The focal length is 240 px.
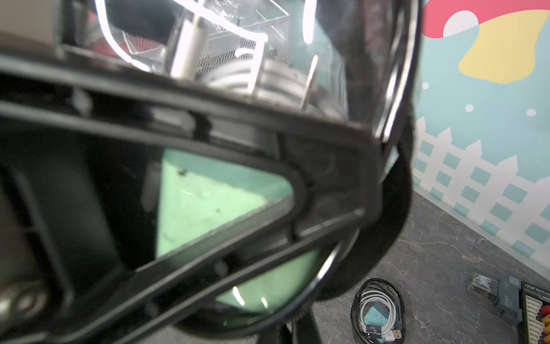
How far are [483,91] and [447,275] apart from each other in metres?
0.328

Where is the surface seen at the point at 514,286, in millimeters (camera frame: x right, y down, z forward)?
(409, 181, 384)

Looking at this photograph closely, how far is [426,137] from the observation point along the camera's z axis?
21.75 inches

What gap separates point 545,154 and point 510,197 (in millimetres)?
100

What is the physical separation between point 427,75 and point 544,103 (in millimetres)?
195

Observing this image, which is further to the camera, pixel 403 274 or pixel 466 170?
pixel 466 170

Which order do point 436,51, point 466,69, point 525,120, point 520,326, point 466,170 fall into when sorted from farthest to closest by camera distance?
point 466,170 → point 436,51 → point 466,69 → point 525,120 → point 520,326

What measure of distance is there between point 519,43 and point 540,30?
0.025 m

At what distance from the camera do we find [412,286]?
43.3cm

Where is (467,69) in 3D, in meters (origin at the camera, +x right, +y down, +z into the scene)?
(0.362, -0.179, 0.431)

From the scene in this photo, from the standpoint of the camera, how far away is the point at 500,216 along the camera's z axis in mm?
470

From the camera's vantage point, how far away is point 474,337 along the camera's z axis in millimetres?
362

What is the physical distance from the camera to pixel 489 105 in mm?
420

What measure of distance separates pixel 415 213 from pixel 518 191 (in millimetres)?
181

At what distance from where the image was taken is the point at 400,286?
1.432ft

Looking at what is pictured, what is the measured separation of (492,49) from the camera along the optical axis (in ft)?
1.272

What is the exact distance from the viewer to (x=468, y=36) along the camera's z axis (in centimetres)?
41.0

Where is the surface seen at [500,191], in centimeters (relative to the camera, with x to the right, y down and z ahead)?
(45.4, 3.8, 45.6)

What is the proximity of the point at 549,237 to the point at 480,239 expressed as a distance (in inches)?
3.93

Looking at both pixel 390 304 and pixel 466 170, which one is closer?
pixel 390 304

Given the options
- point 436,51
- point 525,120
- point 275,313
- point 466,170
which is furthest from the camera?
point 466,170

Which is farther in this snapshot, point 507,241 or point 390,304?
point 507,241

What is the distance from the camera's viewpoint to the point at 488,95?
1.362ft
